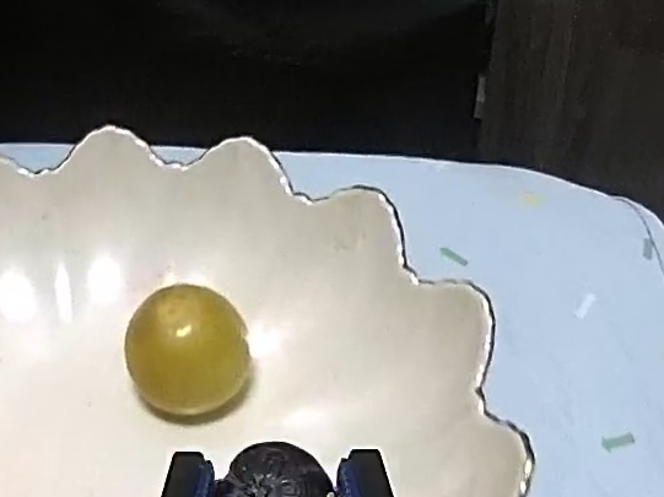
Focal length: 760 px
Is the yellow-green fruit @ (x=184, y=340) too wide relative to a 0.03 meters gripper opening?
Yes
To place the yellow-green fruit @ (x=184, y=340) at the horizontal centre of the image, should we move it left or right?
Right
